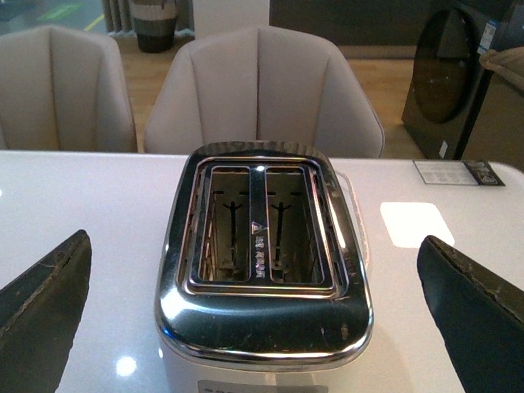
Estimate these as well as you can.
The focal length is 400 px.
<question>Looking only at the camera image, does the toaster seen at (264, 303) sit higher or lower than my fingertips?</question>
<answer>lower</answer>
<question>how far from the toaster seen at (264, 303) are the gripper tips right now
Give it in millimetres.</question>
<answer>176mm</answer>
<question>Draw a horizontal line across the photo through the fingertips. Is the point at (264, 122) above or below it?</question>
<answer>above</answer>
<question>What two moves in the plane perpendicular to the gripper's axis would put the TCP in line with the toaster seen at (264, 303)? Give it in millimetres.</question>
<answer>right: 20mm, down: 143mm</answer>
